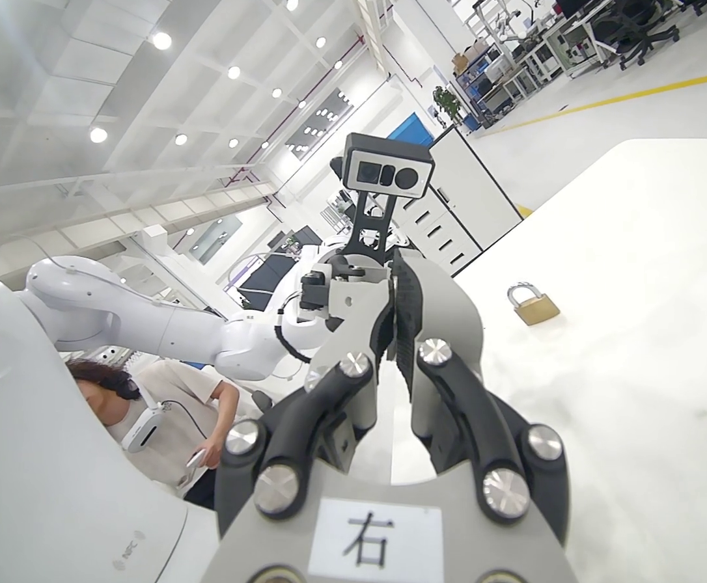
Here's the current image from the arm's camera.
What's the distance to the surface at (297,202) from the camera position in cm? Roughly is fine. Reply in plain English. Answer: The surface at (297,202) sits about 702cm away.
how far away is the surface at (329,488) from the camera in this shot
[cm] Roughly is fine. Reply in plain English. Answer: The depth is 7cm.
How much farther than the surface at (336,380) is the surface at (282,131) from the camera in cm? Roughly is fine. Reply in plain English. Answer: Something like 641cm.
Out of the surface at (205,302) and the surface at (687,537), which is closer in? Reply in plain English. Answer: Pretty sure it's the surface at (687,537).
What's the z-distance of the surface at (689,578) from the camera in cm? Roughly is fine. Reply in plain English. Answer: I'd estimate 13cm.
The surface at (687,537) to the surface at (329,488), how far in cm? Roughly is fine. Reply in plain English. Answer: About 23cm, straight-line.
